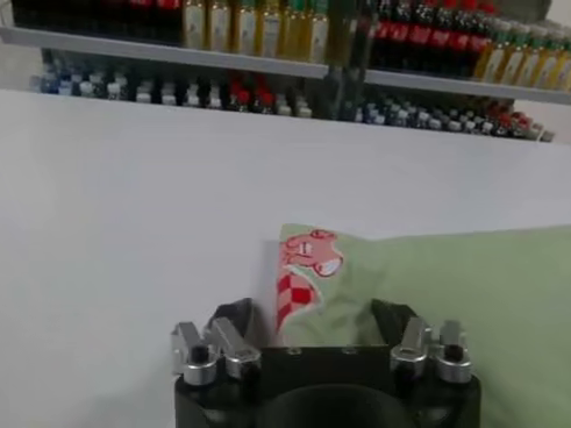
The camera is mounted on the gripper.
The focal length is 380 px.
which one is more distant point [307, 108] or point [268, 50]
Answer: Point [307, 108].
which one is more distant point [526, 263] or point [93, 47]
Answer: Point [93, 47].
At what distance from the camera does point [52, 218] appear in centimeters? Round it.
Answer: 28cm.
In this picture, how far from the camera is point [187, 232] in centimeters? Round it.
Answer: 29cm.
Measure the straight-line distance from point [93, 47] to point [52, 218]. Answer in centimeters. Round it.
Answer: 94cm.
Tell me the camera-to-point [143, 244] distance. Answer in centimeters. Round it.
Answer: 27cm.
